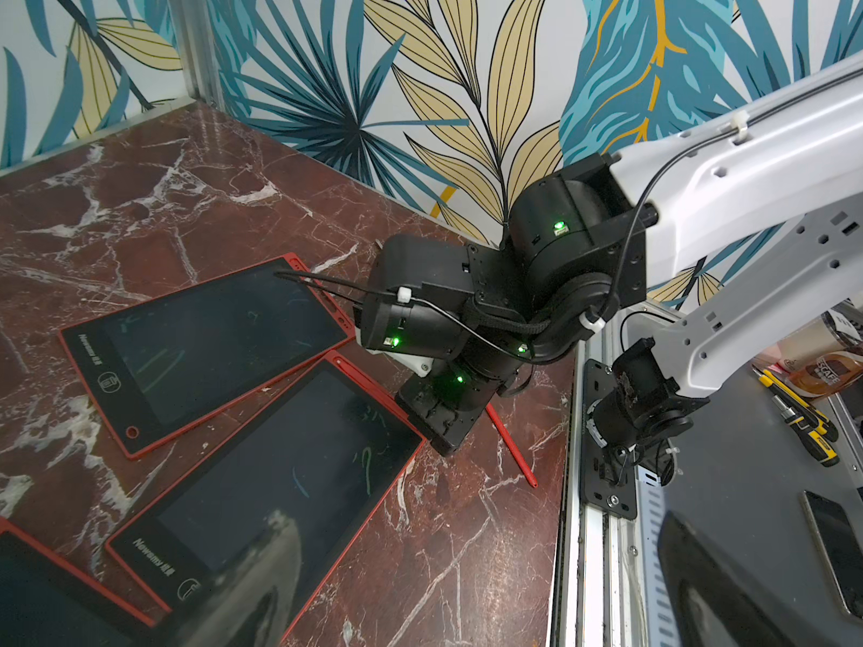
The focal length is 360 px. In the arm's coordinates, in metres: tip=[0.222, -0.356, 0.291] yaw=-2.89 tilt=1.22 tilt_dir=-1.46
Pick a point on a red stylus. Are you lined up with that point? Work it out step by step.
Red stylus: pixel (513, 448)
Spot straight below the gripper: (359, 618)
Offset right in the image ≈ 0.144 m
Offset up in the image ≈ 0.151 m
Image right, in the arm's axes = (cos(yaw), sin(yaw)) = (cos(-2.89), sin(-2.89)) = (-0.969, -0.249)
Image up, in the arm's axes = (-sin(yaw), cos(yaw)) = (0.249, -0.969)
Move = offset right × image right + offset up × image up = 0.144 × (-0.969, -0.249) + 0.151 × (0.249, -0.969) = (-0.102, -0.182) m
New position = tip + move = (0.222, -0.356) + (-0.102, -0.182) = (0.120, -0.538) m
Distance to move = √((-0.102)² + (-0.182)²) = 0.209 m
Lined up (within 0.02 m)? 0.209 ≥ 0.02, so no
